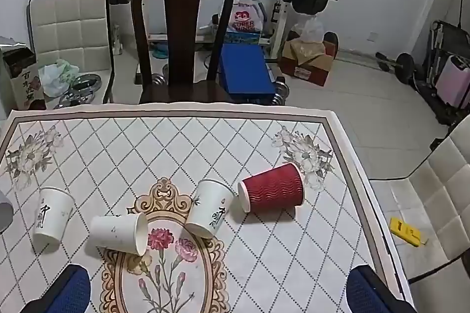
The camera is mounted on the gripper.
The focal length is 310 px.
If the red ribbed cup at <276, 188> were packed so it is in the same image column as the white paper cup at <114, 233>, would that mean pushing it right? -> no
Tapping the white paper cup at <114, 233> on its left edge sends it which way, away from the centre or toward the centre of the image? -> toward the centre
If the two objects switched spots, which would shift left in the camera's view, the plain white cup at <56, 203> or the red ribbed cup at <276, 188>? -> the red ribbed cup
